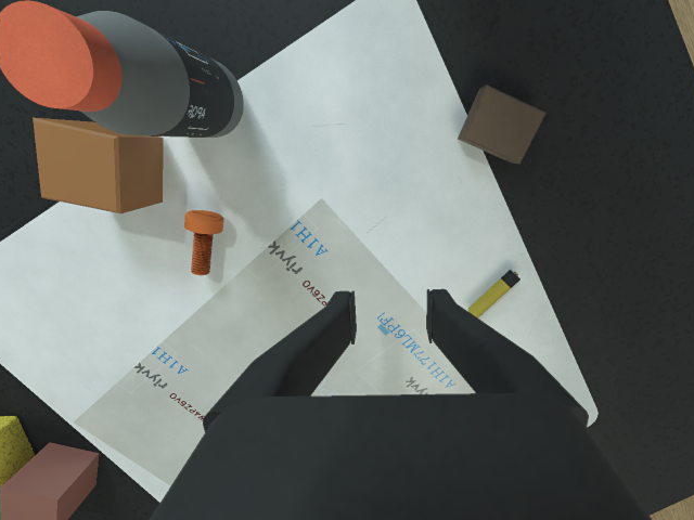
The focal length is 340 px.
<question>How much farther away does the bolt at (203, 237) sit than the cube at (98, 166) (centimeters)? Digits only.</question>
<answer>3.7</answer>
<question>In this picture, how far from the camera is the block at (501, 125) (centimeters)? Digits only.</question>
<answer>19.3</answer>
<question>I'd like the distance from the camera to the battery at (493, 294). (Unit: centimeters) Digits only.</question>
<answer>23.7</answer>
